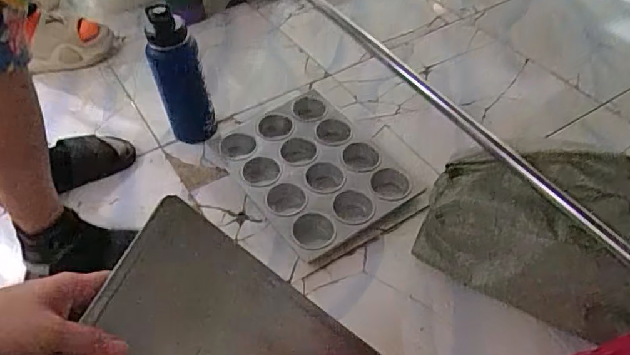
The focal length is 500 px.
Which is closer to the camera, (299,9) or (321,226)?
(321,226)

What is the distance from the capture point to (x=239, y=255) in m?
0.486

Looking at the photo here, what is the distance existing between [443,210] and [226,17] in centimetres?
84.7

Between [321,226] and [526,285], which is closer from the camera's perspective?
[526,285]

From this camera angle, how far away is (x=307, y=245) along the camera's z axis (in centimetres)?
80.9

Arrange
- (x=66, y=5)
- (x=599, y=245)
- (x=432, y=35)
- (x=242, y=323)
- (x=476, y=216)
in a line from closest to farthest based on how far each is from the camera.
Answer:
(x=242, y=323), (x=599, y=245), (x=476, y=216), (x=432, y=35), (x=66, y=5)

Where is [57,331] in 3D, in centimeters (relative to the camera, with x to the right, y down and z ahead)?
(-18.8, 11.2, 36.4)

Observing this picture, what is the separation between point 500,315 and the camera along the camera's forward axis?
2.343 ft

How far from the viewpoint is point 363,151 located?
926 millimetres

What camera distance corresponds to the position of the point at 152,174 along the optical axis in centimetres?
94.1

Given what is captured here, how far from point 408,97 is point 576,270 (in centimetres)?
49.9

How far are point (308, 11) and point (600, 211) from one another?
34.61 inches

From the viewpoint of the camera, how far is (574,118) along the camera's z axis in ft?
3.282

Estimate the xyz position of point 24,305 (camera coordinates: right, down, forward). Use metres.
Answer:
(-0.207, 0.092, 0.356)

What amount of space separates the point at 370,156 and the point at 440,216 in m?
0.199

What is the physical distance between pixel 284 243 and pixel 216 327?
362 mm

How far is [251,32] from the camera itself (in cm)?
133.3

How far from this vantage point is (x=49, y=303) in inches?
14.62

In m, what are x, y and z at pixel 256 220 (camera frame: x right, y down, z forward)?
(-0.099, 0.074, 0.848)

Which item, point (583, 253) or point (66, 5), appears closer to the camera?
point (583, 253)

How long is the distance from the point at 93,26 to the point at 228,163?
1.765 ft

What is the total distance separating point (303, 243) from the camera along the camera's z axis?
2.661 ft

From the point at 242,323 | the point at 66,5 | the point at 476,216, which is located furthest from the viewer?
the point at 66,5
